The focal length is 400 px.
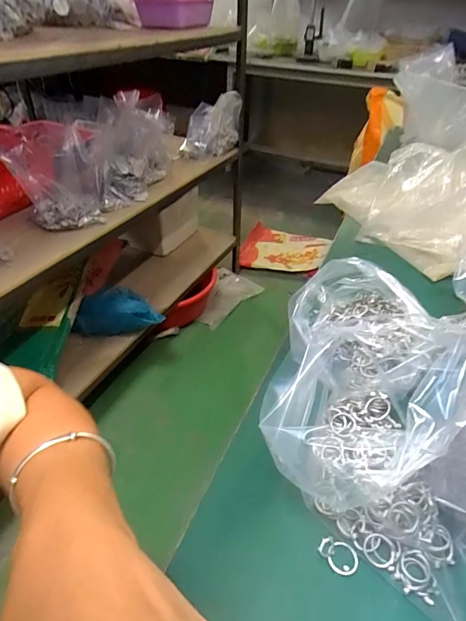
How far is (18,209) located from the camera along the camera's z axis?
3.324ft

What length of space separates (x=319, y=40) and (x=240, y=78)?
446 mm

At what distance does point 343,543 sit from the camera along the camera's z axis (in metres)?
0.31

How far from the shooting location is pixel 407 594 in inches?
11.13

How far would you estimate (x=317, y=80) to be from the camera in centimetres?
219.3

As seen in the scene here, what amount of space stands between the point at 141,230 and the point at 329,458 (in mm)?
1346

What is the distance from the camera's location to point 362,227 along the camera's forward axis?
696 millimetres

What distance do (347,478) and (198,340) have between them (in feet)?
4.05

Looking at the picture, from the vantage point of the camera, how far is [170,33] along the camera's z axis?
1.05 metres

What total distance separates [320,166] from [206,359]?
1.79 metres

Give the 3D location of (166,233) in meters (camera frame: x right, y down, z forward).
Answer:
(-0.269, -0.307, 1.587)

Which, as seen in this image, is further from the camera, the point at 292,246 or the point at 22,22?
the point at 292,246

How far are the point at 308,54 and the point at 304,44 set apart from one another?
175 mm

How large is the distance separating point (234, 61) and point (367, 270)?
2.11 metres

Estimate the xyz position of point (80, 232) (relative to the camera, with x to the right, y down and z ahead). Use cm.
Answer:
(-37.5, -19.2, 97.6)

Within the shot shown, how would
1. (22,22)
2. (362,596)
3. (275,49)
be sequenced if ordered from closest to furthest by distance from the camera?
(362,596) → (22,22) → (275,49)

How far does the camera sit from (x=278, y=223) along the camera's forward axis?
2.32 m

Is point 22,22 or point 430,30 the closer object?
point 22,22

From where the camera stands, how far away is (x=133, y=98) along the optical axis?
4.871ft

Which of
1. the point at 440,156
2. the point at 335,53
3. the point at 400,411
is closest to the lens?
the point at 400,411

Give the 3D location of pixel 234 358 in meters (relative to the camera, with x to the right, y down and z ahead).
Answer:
(0.006, 0.182, 1.503)

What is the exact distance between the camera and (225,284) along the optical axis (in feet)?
5.81

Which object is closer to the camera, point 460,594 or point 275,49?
point 460,594
